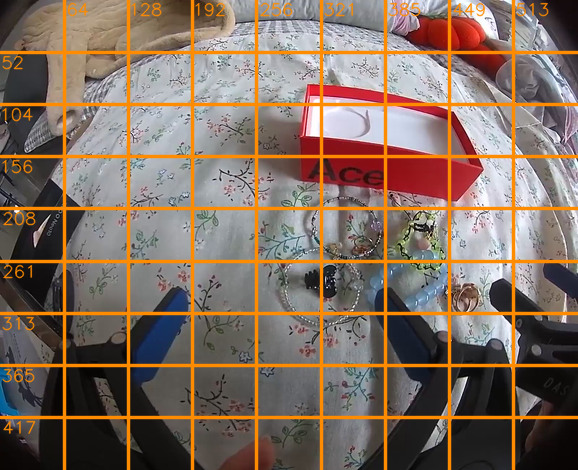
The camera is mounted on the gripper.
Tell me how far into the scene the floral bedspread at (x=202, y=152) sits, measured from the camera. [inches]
Around 9.2 inches.
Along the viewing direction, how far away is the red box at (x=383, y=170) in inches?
I'd say 6.9 inches.
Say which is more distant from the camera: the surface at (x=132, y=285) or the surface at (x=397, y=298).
Looks like the surface at (x=132, y=285).
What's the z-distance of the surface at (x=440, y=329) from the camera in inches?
The surface at (x=440, y=329) sits about 5.2 inches away.
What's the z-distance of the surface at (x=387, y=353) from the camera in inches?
The camera is 5.3 inches from the surface at (x=387, y=353).
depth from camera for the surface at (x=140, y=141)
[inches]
Around 9.9 inches.
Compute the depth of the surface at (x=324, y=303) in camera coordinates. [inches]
The depth is 6.3 inches.
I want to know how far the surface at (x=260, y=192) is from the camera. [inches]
Its depth is about 8.1 inches.
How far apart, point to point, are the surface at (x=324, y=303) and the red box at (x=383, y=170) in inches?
They're about 4.8 inches apart.
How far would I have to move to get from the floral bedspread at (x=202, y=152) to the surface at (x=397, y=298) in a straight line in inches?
roughly 9.3 inches
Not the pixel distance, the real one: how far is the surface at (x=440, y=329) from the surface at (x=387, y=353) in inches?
Straight line: 2.1 inches.
